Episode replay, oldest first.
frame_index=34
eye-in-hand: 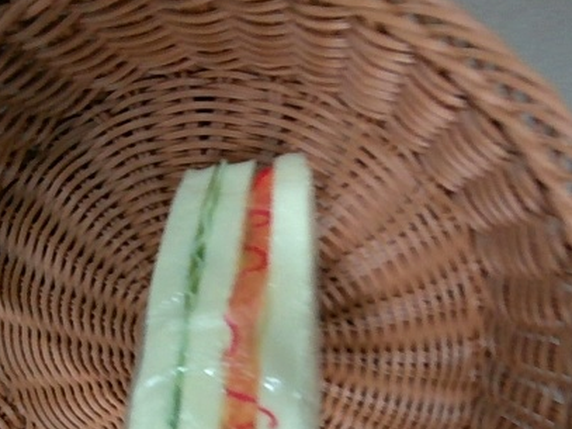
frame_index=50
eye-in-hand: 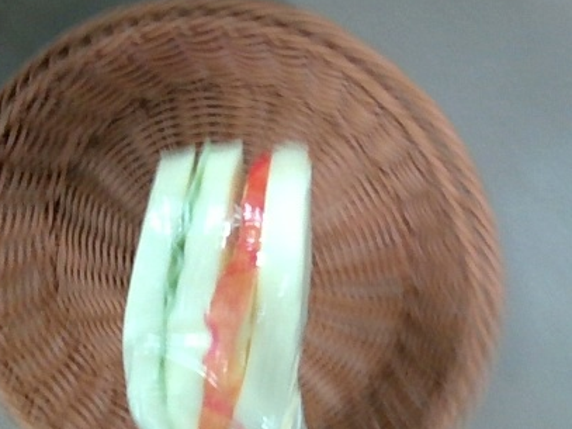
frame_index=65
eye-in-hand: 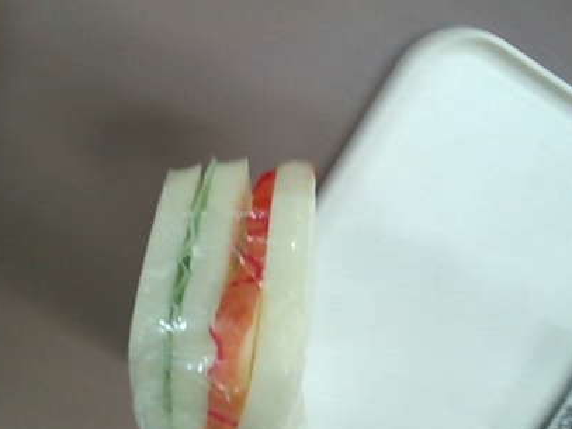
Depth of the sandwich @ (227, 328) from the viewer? 12.2 centimeters
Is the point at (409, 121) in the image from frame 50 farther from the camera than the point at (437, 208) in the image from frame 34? yes
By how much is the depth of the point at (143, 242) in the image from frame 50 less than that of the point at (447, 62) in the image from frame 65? 13.3 centimeters
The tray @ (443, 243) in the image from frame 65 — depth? 29.7 centimeters
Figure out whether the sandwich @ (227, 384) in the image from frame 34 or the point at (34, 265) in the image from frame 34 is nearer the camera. the sandwich @ (227, 384) in the image from frame 34
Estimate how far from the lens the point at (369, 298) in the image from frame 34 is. 21.6 centimeters
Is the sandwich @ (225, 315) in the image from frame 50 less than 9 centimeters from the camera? no
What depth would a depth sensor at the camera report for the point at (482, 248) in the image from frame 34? 20.1 centimeters
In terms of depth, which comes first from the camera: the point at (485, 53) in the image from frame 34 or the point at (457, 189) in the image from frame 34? the point at (485, 53) in the image from frame 34
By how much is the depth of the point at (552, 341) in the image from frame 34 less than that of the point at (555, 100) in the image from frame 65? 9.5 centimeters
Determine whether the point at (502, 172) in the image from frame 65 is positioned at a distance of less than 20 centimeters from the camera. no
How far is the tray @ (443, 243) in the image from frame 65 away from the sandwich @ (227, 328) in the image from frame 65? 20.1 centimeters
